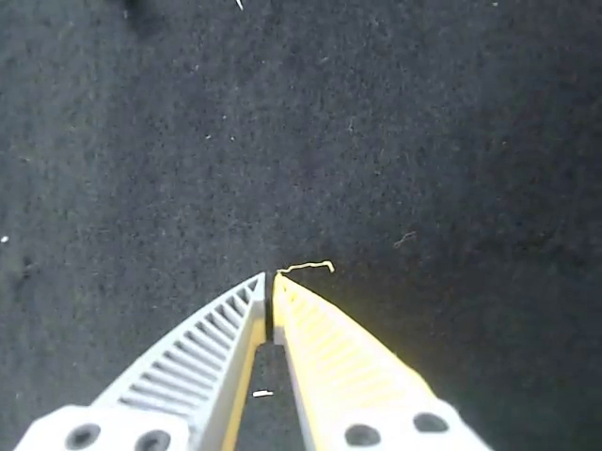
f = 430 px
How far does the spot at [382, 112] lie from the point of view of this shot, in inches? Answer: approximately 5.3 inches
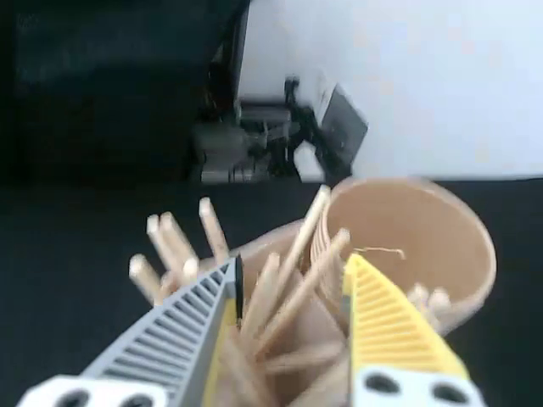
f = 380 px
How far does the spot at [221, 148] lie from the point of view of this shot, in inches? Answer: approximately 55.0 inches
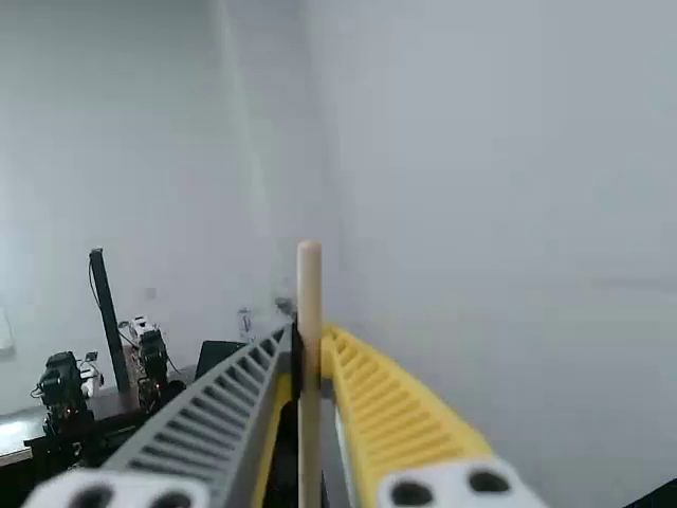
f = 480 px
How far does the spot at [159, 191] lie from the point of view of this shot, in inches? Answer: approximately 68.0 inches
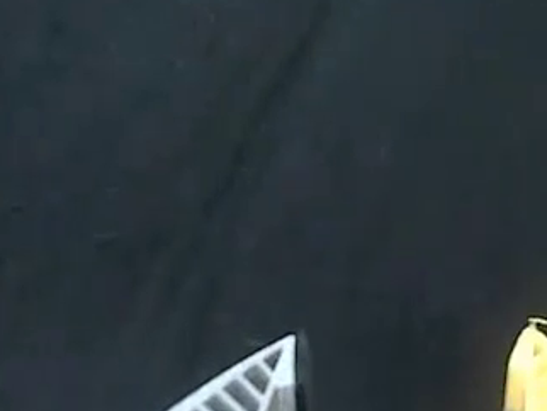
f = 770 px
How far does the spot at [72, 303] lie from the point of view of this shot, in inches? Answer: approximately 7.0 inches
